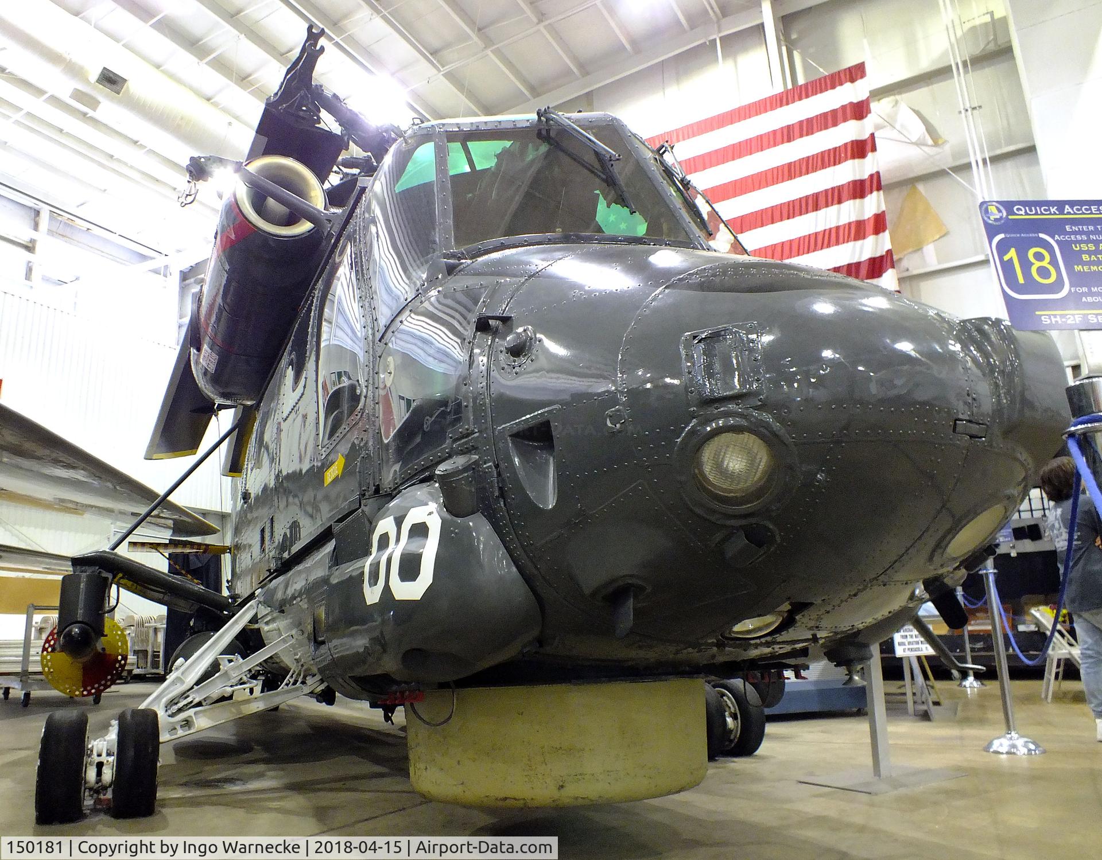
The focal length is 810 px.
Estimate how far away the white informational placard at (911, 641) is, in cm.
598.8
